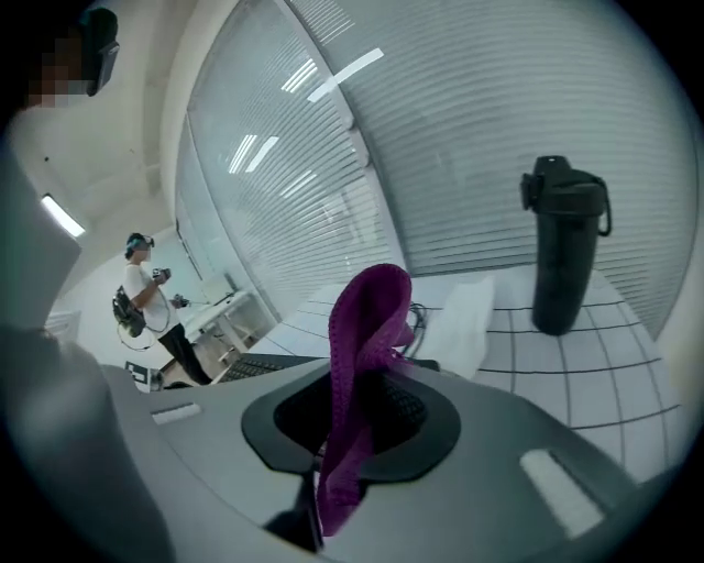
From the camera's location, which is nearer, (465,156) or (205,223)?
(465,156)

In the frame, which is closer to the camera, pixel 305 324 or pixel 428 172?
pixel 428 172

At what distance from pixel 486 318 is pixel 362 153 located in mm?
441

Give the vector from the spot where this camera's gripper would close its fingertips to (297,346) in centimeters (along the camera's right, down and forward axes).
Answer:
(-12.2, 10.3, 25.0)

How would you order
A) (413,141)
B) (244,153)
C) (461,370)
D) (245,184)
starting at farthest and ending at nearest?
(245,184)
(244,153)
(413,141)
(461,370)

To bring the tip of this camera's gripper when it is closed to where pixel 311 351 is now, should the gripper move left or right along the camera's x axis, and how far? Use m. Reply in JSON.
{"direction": "left", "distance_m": 0.080}

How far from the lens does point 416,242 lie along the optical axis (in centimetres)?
43.4

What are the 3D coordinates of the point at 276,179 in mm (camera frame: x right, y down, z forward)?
(-306, -397, 567)

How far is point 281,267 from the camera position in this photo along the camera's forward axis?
86.7cm

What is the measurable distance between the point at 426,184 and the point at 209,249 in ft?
6.810

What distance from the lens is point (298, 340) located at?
0.380 meters

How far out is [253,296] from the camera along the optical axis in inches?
51.25

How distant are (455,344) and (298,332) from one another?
0.359m

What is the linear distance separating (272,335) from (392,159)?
22.72 inches

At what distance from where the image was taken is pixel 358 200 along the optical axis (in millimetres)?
456

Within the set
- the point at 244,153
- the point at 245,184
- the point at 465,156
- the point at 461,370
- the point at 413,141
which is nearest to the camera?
the point at 461,370

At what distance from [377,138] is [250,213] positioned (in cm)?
75.2

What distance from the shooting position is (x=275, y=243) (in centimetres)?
78.0

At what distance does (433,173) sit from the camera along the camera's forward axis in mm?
324

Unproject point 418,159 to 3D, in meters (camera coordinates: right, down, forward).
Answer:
(0.152, -0.280, 0.325)

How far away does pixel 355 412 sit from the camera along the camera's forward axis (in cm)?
8.6

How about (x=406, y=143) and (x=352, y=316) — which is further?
(x=406, y=143)

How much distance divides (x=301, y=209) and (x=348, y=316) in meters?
0.605

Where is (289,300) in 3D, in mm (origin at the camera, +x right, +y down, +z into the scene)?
(-406, 135, 1011)

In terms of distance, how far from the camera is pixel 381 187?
0.385m

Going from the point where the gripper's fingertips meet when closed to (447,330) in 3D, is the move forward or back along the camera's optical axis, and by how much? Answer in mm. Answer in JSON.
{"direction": "forward", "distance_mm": 128}

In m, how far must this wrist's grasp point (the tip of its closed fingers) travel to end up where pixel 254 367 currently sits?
0.303
